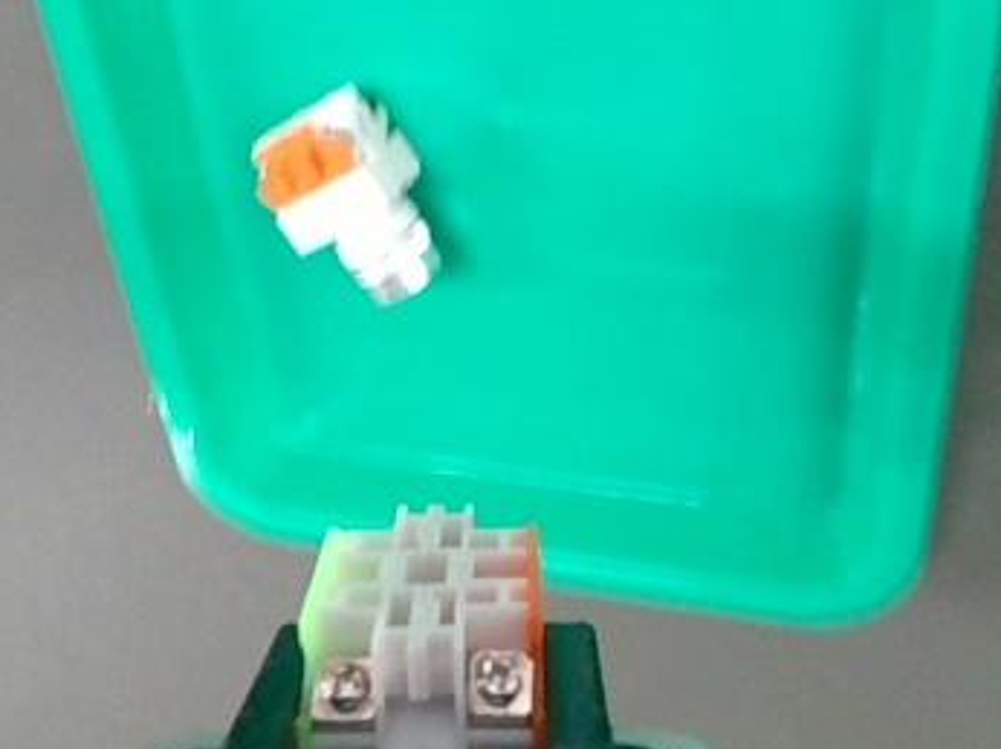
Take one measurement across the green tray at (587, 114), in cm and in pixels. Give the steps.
Physical size: about 26.0 cm
Endpoints: (73, 114), (990, 114)
Apparent size = 990 - 73 = 917 px
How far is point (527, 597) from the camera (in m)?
0.14
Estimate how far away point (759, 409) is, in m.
0.36
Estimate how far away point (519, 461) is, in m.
0.41
